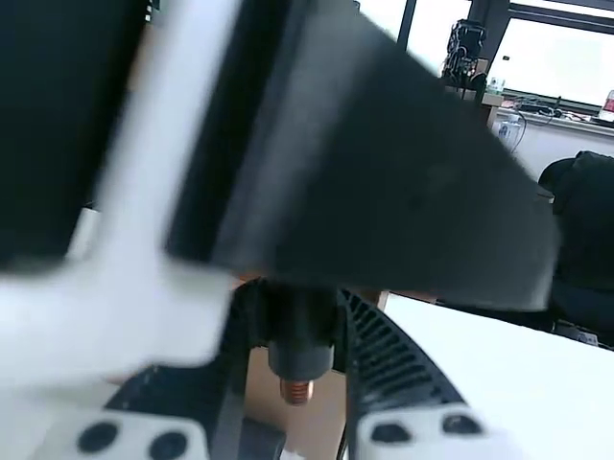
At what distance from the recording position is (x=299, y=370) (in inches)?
5.17

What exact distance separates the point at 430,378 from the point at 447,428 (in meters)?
0.02

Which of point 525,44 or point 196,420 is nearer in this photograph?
point 196,420

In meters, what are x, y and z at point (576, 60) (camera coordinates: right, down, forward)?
(1.291, -0.839, 2.142)

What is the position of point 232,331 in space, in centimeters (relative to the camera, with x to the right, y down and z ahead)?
(-2.1, 2.5, 10.8)

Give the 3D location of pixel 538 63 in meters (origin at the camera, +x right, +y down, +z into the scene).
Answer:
(1.124, -0.839, 2.182)

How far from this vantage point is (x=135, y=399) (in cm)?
8.4

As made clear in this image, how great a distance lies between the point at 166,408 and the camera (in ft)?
0.27

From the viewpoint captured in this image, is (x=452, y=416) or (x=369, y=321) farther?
(x=369, y=321)

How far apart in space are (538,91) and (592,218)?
0.83 m

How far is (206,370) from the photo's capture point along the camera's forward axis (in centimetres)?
9.5

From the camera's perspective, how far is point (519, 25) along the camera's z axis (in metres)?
2.19

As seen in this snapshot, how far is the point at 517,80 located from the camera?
7.259 feet

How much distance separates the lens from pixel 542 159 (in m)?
2.14

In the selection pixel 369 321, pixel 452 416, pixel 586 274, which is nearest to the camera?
pixel 452 416

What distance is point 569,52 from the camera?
2147mm

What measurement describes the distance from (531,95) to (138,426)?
8.267 feet

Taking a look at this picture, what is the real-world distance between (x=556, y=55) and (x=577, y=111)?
29.9 cm

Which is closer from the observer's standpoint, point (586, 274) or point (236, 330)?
point (236, 330)

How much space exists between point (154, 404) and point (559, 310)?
1.79 m

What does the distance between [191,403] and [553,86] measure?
253.9 cm

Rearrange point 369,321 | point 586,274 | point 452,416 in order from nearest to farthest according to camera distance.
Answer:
point 452,416 < point 369,321 < point 586,274

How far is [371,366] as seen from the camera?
0.10 m
